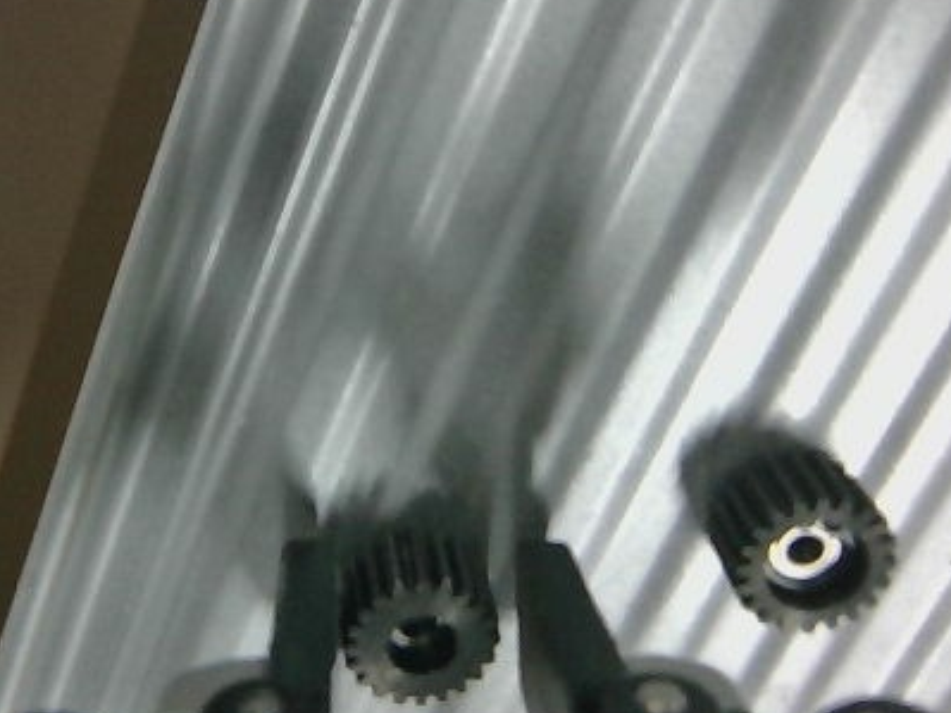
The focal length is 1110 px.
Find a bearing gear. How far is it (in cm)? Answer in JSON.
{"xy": [420, 616], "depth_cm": 14.7}
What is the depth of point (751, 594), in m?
0.147
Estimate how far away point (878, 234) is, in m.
0.142
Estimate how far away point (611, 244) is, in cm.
14.3
